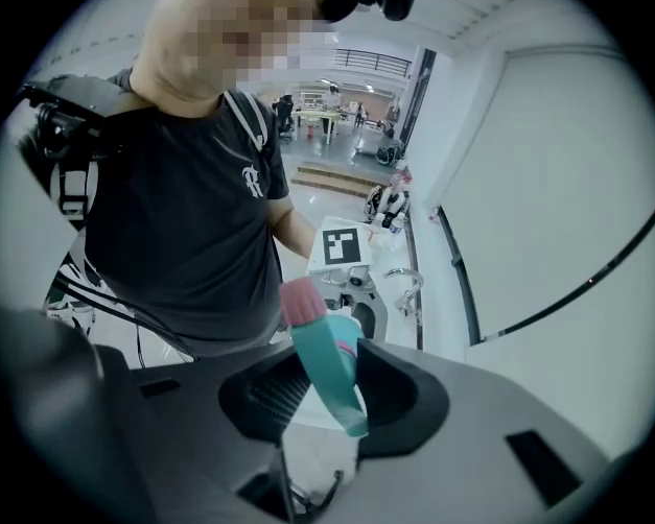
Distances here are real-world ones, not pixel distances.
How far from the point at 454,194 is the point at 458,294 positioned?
3.891ft

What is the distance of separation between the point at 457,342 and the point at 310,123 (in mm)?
5541

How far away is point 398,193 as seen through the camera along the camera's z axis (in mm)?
2150

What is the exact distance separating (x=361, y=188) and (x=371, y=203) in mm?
572

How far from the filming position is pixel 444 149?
144.4 centimetres

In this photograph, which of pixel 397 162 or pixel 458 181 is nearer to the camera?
pixel 458 181

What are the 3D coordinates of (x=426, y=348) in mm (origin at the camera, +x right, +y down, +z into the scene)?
(782, 687, 1029)

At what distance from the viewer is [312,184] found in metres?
2.53

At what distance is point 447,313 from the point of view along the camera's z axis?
108.8cm

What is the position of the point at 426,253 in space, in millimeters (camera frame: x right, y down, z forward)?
(1108, -100, 1580)

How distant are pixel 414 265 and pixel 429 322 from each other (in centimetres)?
72.4

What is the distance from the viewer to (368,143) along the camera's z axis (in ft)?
11.16

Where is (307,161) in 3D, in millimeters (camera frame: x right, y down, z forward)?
(-403, -1989, 2799)

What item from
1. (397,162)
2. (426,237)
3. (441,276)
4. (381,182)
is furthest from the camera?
(397,162)

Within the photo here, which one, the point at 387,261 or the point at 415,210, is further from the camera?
the point at 415,210

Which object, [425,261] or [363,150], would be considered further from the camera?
[363,150]

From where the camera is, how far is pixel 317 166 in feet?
8.84

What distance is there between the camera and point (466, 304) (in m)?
1.04

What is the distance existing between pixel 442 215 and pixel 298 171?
8.089 feet

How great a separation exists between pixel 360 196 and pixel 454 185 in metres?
1.43

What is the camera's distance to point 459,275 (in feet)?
4.00

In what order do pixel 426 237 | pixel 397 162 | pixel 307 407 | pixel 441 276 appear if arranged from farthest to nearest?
pixel 397 162, pixel 426 237, pixel 441 276, pixel 307 407

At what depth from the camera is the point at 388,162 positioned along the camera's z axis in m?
2.94
